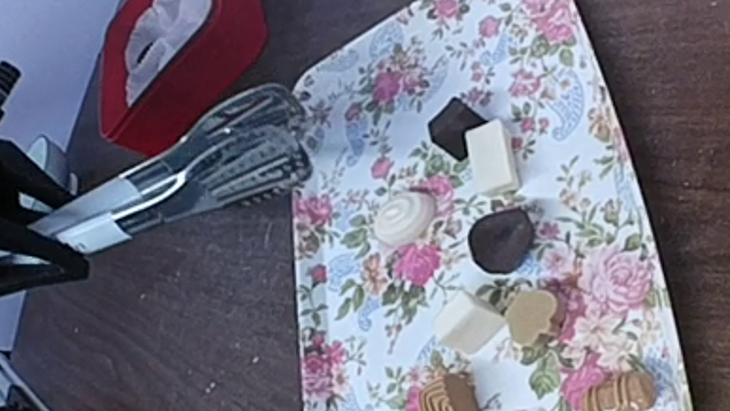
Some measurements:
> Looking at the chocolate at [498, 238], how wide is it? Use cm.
3.2
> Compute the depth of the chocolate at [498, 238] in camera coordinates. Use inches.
11.7
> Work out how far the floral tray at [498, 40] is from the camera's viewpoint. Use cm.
35.8
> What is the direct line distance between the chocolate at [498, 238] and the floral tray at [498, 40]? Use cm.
12.4
